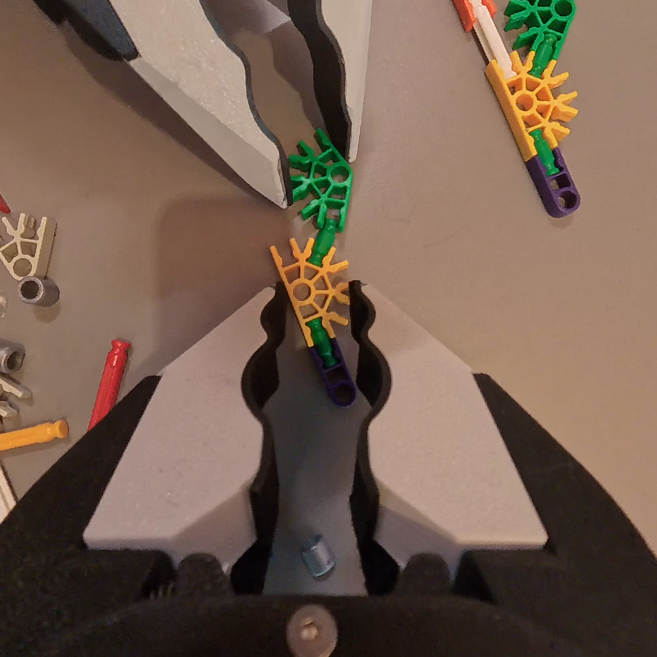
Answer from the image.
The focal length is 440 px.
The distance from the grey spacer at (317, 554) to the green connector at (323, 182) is 12.6 cm.
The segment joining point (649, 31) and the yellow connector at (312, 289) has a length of 15.9 cm.
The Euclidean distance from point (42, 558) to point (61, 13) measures 18.2 cm.
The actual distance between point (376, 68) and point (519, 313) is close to 10.5 cm.
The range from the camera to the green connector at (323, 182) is 15.4 cm.
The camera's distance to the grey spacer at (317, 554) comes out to 14.4 cm.
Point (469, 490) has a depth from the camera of 7.1 cm.
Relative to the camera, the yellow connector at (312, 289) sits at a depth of 15.3 cm.
